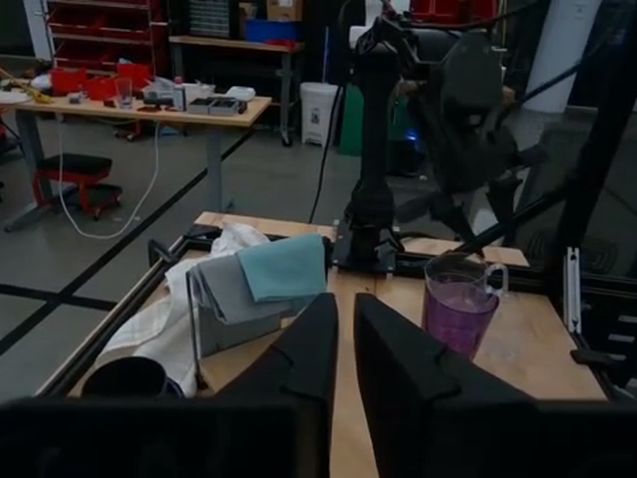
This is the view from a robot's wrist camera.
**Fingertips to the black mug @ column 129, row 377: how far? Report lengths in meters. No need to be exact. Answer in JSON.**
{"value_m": 0.41}

